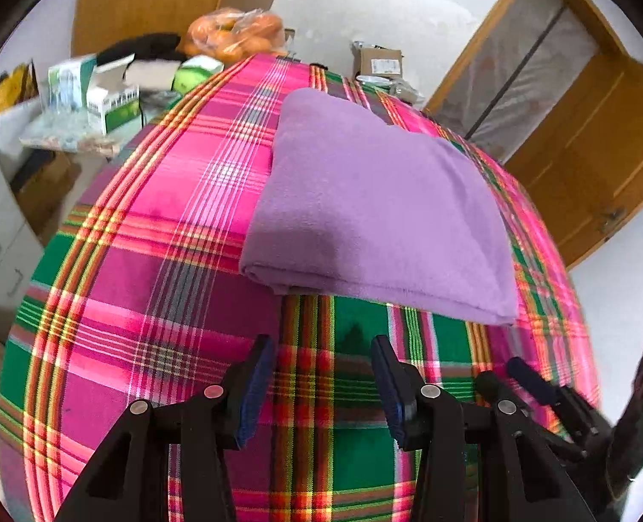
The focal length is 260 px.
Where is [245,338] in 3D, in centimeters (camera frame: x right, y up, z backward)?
(-4.5, -4.6, -14.8)

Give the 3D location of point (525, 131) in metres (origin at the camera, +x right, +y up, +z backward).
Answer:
(1.450, 0.955, -1.280)

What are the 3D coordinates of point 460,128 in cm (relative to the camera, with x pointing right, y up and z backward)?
(93.5, 91.1, -143.9)

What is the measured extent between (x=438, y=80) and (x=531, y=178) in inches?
32.34

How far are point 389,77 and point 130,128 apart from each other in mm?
1069

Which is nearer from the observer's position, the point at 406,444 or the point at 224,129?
the point at 406,444

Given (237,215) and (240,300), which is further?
(237,215)

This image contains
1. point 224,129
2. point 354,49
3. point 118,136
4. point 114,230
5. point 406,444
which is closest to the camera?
point 406,444

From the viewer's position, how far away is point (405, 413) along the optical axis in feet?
0.240

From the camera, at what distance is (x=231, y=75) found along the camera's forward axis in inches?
13.05

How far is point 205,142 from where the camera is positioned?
0.226m

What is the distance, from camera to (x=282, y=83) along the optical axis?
14.33 inches

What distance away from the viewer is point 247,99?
29.6cm

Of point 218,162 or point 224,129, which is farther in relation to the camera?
point 224,129

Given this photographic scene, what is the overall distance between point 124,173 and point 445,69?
144.2cm

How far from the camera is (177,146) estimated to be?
21.0 centimetres

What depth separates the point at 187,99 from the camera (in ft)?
0.843

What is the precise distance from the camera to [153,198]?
0.566 ft

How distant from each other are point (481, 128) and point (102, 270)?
2.003 meters

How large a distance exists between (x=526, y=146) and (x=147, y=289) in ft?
6.758

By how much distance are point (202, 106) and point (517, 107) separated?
1925mm

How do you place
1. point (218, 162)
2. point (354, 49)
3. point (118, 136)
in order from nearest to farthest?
point (218, 162), point (118, 136), point (354, 49)

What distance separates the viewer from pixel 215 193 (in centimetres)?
19.6
